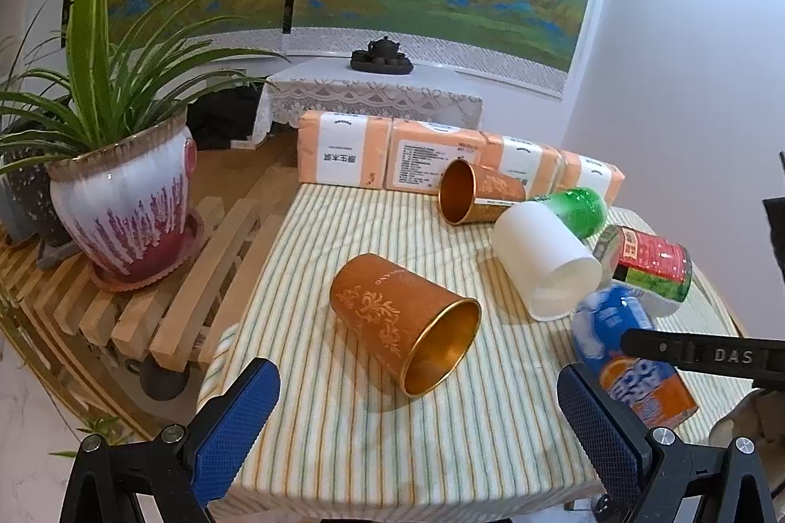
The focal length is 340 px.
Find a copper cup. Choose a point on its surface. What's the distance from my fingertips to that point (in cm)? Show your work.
Where the fingertips would meet: pixel (418, 349), depth ≈ 13.1 cm
Copper cup: pixel (410, 322), depth ≈ 18.2 cm
Forward = object depth - fingertip depth = 18.2 - 13.1 = 5.1 cm
Right of the fingertips ≈ -0.5 cm
Down from the fingertips ≈ -0.1 cm
Total distance = √(forward² + right² + down²) = √(5.1² + (-0.5)² + (-0.1)²) = 5.1 cm
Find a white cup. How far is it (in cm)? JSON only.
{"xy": [550, 267], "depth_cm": 25.0}
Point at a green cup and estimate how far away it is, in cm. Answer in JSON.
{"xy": [581, 208], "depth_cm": 36.4}
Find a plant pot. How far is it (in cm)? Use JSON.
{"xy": [128, 225], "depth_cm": 20.0}
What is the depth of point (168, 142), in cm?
21.1
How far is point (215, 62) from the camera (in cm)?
133.8
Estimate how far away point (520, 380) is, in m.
0.236
